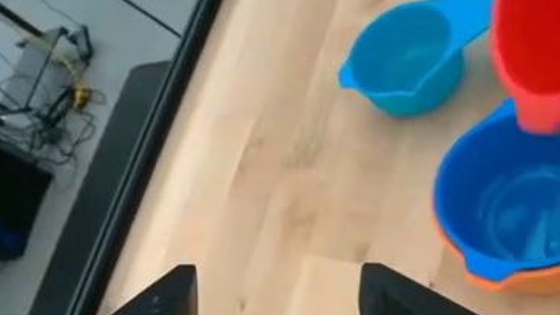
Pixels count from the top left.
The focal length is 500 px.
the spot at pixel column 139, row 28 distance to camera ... 257 centimetres.
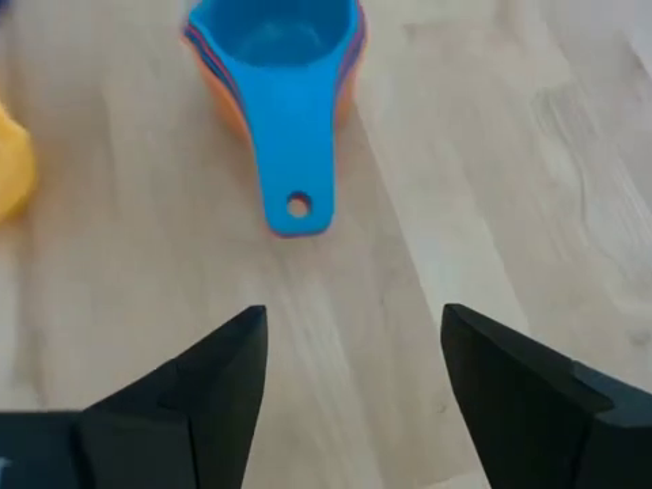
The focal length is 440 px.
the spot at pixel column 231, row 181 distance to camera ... 23 centimetres.
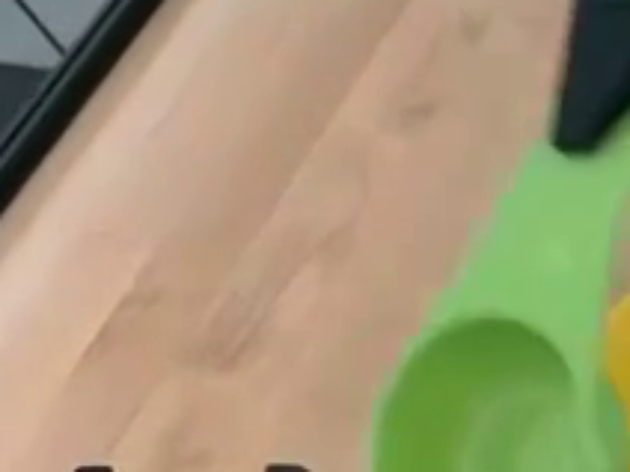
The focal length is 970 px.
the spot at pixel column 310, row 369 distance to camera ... 40 centimetres.
